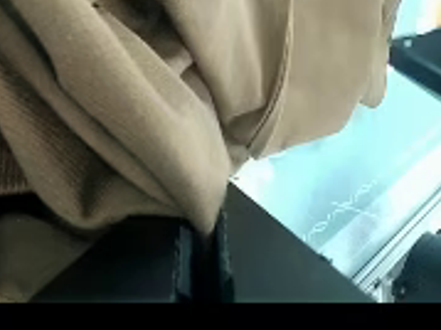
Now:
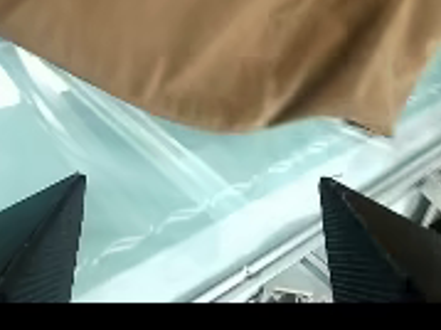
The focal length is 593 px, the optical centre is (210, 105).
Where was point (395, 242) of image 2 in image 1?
on the gripper
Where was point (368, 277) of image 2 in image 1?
on the gripper
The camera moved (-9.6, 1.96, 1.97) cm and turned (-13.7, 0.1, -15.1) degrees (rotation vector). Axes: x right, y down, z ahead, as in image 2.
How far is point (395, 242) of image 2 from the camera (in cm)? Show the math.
Same point in image 1: it moves with the camera, so can't triangulate
Depth by eye ≈ 8.9 cm
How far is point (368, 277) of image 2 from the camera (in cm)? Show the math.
Same point in image 1: it moves with the camera, so can't triangulate
Depth by eye ≈ 9.3 cm
